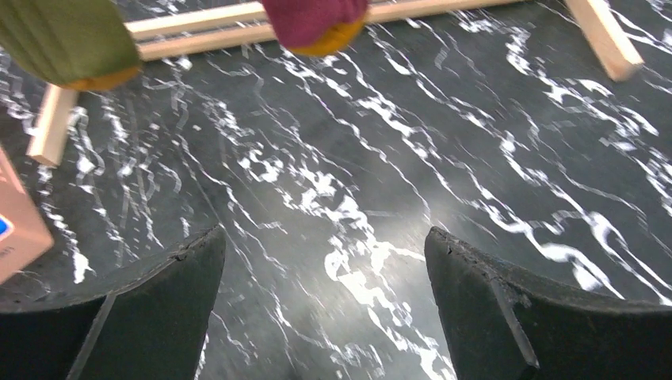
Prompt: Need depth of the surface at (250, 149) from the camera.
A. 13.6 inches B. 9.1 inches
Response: A. 13.6 inches

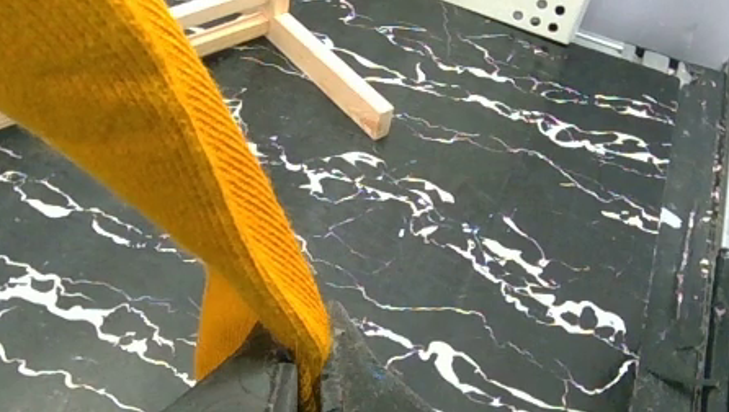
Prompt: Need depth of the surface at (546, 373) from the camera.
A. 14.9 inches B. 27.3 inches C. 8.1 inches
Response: A. 14.9 inches

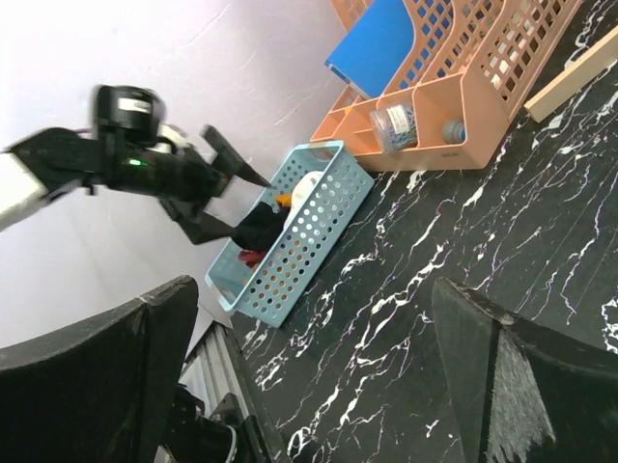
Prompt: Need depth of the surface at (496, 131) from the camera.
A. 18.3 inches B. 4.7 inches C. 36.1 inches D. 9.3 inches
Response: A. 18.3 inches

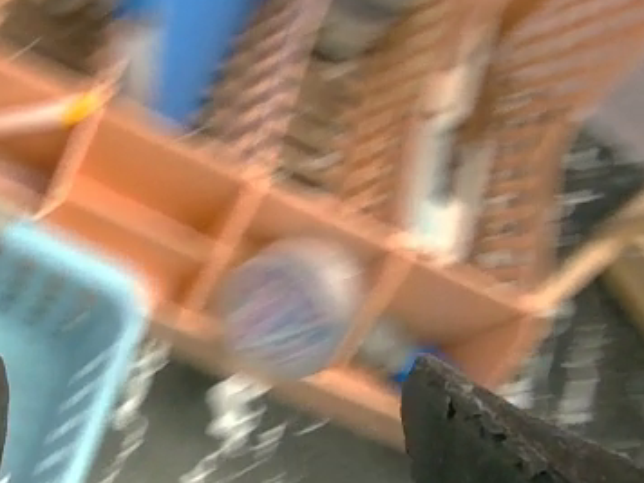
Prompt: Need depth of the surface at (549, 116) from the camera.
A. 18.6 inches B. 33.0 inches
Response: A. 18.6 inches

